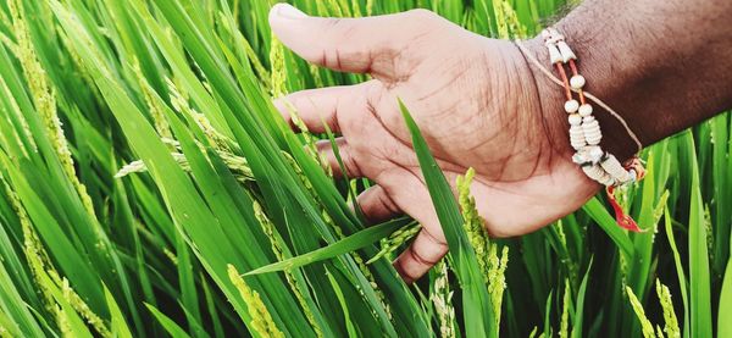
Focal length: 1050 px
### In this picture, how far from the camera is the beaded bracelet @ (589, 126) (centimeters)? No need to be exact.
Around 45 centimeters

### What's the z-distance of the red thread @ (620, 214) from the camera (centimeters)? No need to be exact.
Around 44 centimeters

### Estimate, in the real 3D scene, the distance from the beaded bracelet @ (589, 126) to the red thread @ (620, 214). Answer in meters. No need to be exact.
Around 0.04 meters

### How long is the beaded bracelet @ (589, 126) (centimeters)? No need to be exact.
Around 10 centimeters

